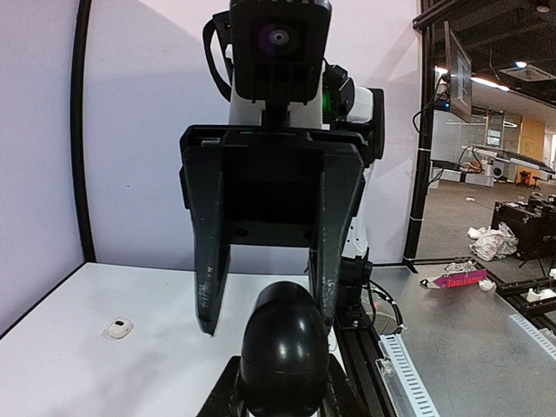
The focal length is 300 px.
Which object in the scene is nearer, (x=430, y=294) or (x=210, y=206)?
(x=210, y=206)

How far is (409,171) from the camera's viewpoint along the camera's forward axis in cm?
79.6

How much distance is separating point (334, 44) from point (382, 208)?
478 millimetres

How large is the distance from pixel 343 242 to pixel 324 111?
0.175 m

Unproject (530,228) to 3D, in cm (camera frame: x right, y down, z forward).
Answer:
(272.1, 19.1, 231.4)

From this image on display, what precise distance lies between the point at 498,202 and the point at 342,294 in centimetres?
340.5

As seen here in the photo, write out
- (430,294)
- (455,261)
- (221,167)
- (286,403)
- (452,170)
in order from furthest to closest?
(455,261)
(452,170)
(430,294)
(221,167)
(286,403)

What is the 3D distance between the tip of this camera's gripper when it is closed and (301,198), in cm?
9.4

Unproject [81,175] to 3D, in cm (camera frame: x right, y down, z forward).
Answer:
(-58.7, -10.7, 78.6)

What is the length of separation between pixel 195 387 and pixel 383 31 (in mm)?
933

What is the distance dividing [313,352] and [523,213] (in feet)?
11.764

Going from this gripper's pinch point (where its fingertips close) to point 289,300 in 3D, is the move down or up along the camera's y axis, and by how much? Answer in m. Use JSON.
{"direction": "up", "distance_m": 0.026}

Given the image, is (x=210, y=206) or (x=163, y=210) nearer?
(x=210, y=206)

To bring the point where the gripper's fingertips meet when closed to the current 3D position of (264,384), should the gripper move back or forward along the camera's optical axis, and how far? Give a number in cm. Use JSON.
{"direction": "back", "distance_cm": 2.1}

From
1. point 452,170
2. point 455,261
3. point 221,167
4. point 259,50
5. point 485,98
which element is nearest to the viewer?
point 259,50

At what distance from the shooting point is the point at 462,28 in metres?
3.426

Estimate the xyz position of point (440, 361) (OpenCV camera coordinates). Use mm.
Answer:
(315, 283, 445)

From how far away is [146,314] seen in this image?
0.592m

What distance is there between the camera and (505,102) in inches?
168.86

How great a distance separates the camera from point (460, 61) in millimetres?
620

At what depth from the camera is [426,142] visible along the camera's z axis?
2.445ft

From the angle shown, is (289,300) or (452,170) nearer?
(289,300)

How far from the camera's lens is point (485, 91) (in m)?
4.268

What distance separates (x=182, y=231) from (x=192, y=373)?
47.5 centimetres

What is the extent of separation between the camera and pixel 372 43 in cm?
69.8

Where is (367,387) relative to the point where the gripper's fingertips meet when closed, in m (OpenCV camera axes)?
(0.154, 0.236, 0.318)

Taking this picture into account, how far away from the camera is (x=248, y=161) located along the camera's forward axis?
147 millimetres
